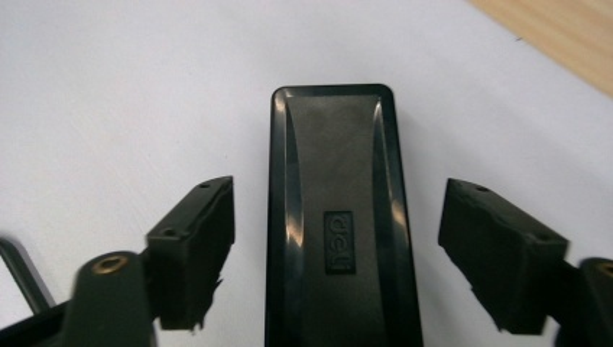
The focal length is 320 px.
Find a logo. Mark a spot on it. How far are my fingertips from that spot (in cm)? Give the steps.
Where the fingertips would meet: pixel (330, 191), depth: about 11.2 cm
Logo: pixel (337, 220), depth: about 10.9 cm
Forward = object depth - fingertip depth = 10.9 - 11.2 = -0.3 cm
Right of the fingertips: about 0.2 cm
Down from the fingertips: about 1.0 cm
Total distance = sqrt(forward^2 + right^2 + down^2) = sqrt((-0.3)^2 + 0.2^2 + 1.0^2) = 1.1 cm
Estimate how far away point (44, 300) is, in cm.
12.9
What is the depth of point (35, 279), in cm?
13.2
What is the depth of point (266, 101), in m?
0.156
